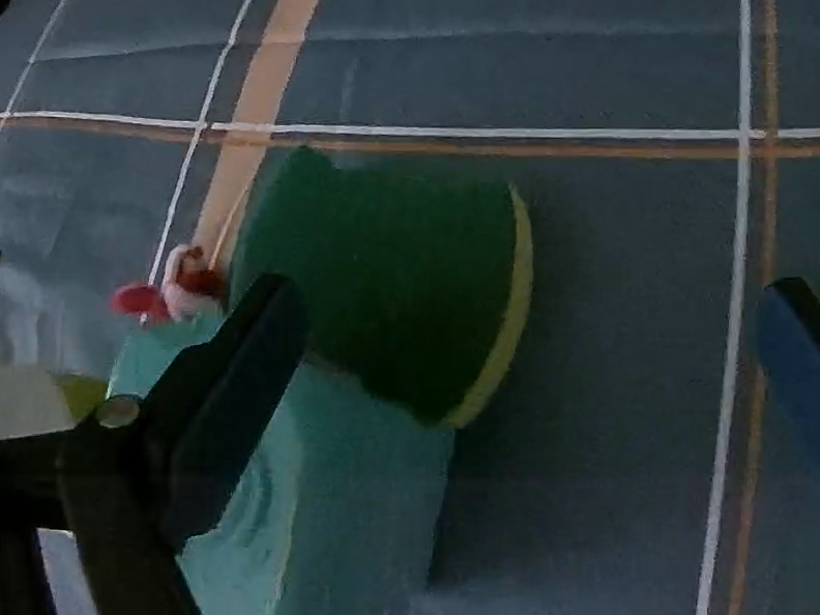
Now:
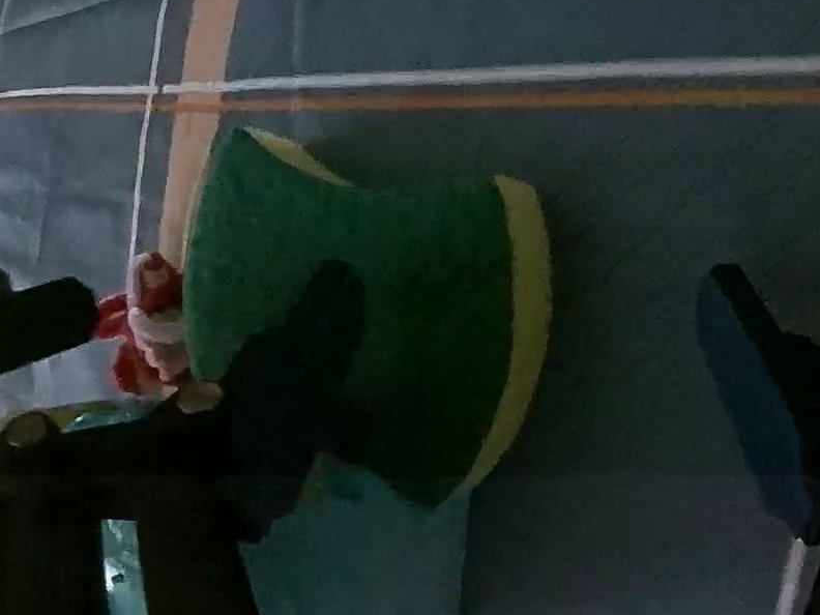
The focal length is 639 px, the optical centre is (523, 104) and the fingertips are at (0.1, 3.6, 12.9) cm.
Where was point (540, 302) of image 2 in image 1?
[526, 286]
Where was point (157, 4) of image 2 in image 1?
[214, 59]
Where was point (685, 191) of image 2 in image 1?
[630, 216]
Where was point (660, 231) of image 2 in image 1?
[610, 243]
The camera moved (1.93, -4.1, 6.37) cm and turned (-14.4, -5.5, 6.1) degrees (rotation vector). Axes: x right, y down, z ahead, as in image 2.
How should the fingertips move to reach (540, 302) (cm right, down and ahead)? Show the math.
Match in image 1: (526, 286)
Lens distortion: small
Without the rotation = (526, 286) rotated by (14.4, 5.5, -6.1) degrees = (597, 117)
Parallax in y = 117 - 302 = -185 px
Pixels from centre = 117 - 104 = 13 px
Depth = (focal length × move down - pixels from centre × move ahead) / parallax = (639 × (-4.1) - 13 × 6.37) / (-185) = (-2619.9 - 82.81) / (-185) = -2702.71 / (-185) = 14.6 cm
Right of the camera ≈ 0.4 cm
Down from the camera ≈ 4.7 cm
From the fingertips = (right, down, depth) - fingertips = (0.4, 4.7, 14.6) - (0.1, 3.6, 12.9) = (0.3, 1.1, 1.7) cm
Between the fingers? maybe
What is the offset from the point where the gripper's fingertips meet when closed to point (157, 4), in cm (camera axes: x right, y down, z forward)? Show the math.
Match in image 1: (214, 59)
Lens distortion: too large to triangulate
Depth by eye ≈ 23.5 cm
Right of the camera ≈ -15.4 cm
Down from the camera ≈ -4.2 cm
From the fingertips = (right, down, depth) - fingertips = (-15.4, -4.2, 23.5) - (0.1, 3.6, 12.9) = (-15.5, -7.8, 10.6) cm
Between the fingers? no
